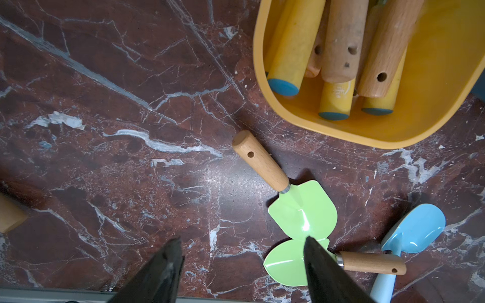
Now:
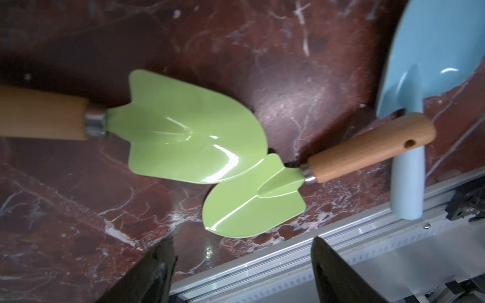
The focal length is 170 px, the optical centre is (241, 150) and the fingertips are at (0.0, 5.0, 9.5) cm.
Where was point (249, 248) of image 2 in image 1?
[266, 296]
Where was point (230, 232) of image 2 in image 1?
[274, 274]
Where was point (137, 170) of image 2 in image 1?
[269, 211]
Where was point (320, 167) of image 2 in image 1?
[348, 260]
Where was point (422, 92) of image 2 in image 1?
[401, 247]
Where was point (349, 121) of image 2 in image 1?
[365, 242]
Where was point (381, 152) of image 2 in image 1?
[380, 268]
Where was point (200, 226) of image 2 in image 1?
[257, 260]
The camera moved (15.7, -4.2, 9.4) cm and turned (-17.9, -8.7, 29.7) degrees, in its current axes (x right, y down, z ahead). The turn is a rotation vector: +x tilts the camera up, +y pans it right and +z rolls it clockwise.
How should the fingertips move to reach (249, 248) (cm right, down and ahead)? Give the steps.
In image 1: (266, 296)
Lens distortion: small
Corrected for the turn = (266, 296) rotated by (17.9, 8.7, -29.7) degrees = (335, 196)
Shift in x = 335 - 249 = 86 px
Pixels from centre = 335 - 241 = 94 px
Depth = (focal length * move right - pixels from centre * move ahead) / shift = (170 * 15.7 - 94 * 9.4) / 86 = (2669 - 883.6) / 86 = 1785.4 / 86 = 20.8 cm
Right of the camera: about 0.9 cm
Down from the camera: about 11.2 cm
Offset = (right, down, depth) - fingertips = (0.9, 11.2, 20.8) - (0.0, 5.0, 9.5) = (0.9, 6.2, 11.3) cm
Between the fingers? no
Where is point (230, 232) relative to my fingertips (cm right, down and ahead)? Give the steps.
In image 1: (274, 274)
Lens distortion: small
Corrected for the turn = (274, 274) rotated by (17.9, 8.7, -29.7) degrees = (335, 178)
Shift in x = 335 - 230 = 105 px
Pixels from centre = 335 - 241 = 94 px
Depth = (focal length * move right - pixels from centre * move ahead) / shift = (170 * 15.7 - 94 * 9.4) / 105 = (2669 - 883.6) / 105 = 1785.4 / 105 = 17.0 cm
Right of the camera: about -1.1 cm
Down from the camera: about 7.6 cm
Offset = (right, down, depth) - fingertips = (-1.1, 7.6, 17.0) - (0.0, 5.0, 9.5) = (-1.1, 2.6, 7.5) cm
Between the fingers? no
